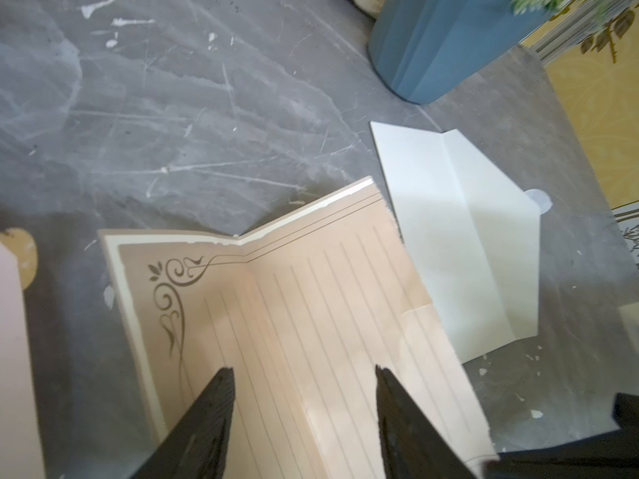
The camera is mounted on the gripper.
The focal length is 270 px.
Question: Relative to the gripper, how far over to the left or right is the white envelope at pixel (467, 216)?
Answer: It comes to 7.2 in right.

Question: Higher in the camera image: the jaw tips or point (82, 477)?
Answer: In the camera image, the jaw tips appear higher than point (82, 477).

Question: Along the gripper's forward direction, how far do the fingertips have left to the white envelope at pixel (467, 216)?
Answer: 8.1 in along the approach axis.

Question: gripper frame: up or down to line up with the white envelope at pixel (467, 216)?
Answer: It's down.

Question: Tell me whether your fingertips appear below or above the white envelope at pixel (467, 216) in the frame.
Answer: In the frame, the fingertips are below the white envelope at pixel (467, 216).

